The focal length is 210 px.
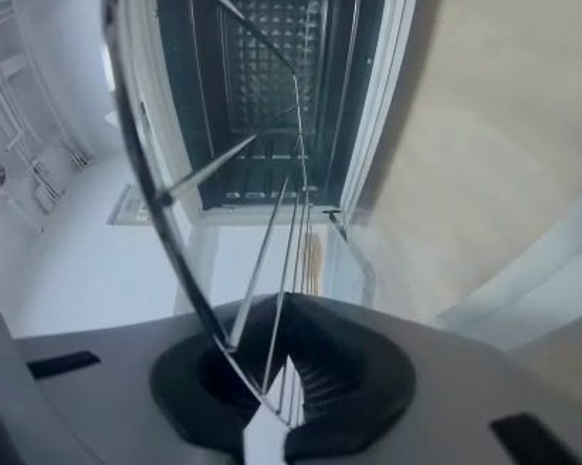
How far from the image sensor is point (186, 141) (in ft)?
0.758

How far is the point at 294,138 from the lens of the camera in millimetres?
451

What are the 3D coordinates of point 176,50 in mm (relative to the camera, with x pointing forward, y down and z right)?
(161, -189, -126)

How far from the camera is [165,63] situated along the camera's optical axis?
14.9cm

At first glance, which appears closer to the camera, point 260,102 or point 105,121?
point 260,102

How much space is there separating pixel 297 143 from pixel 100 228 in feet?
5.914

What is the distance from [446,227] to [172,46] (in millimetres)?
313

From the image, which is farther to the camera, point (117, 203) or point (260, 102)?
point (117, 203)

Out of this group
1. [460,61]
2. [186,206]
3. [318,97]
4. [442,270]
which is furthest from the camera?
[318,97]

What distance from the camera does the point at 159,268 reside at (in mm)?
1279

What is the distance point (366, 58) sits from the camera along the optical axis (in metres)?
0.195

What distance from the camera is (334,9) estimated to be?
247 mm

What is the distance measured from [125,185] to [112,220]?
1.269ft

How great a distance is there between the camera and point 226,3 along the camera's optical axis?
233 millimetres

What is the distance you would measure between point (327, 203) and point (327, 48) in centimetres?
30.2

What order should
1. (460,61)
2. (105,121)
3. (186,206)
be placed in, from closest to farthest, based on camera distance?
(460,61)
(186,206)
(105,121)

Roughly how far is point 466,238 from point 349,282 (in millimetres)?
280

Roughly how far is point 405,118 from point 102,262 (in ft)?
6.012

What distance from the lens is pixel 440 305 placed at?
0.166 metres

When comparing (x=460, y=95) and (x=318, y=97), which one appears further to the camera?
(x=318, y=97)

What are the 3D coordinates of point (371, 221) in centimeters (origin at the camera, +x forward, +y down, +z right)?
(29.1, -1.3, 11.3)

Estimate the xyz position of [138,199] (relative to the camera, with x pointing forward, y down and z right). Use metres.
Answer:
(1.592, -0.241, -1.302)

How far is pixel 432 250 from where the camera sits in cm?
17.4
